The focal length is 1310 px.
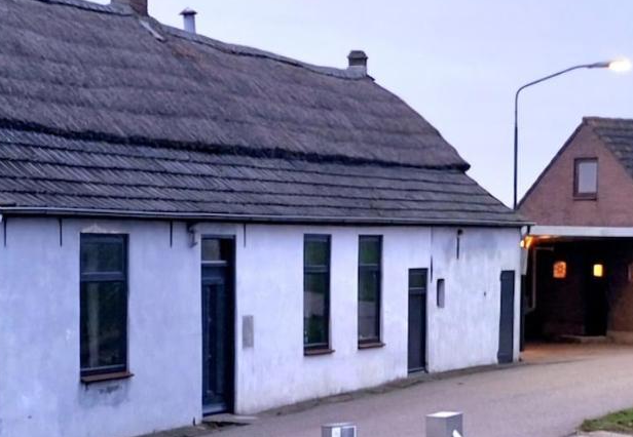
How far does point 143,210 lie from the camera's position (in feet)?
57.1

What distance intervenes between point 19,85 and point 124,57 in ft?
12.4

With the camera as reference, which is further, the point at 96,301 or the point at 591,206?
the point at 591,206

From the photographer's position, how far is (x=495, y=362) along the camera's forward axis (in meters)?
27.8

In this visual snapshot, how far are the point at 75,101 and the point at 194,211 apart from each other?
102 inches

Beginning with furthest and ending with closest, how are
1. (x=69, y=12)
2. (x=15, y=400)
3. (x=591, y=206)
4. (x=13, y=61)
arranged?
(x=591, y=206)
(x=69, y=12)
(x=13, y=61)
(x=15, y=400)

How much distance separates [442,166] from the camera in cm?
2844

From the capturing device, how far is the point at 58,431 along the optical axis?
16.1 metres

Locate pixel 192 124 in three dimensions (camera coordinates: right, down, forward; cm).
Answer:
(-202, -153, 2145)

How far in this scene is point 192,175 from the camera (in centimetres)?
1991

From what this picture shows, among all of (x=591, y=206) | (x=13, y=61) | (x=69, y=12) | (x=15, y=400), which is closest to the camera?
(x=15, y=400)

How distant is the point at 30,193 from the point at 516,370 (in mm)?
13343

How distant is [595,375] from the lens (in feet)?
81.4

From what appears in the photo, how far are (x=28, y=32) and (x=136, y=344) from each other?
222 inches

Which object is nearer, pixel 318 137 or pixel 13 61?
pixel 13 61

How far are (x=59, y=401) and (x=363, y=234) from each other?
27.5 feet

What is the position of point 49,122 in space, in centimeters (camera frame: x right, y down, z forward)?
(-369, -133, 1823)

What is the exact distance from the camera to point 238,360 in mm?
19796

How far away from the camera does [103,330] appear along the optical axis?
674 inches

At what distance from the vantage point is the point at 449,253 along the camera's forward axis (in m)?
26.1

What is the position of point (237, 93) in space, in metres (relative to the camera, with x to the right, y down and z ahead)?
(-1.44, -2.29, 24.08)

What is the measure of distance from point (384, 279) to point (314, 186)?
2.33 metres
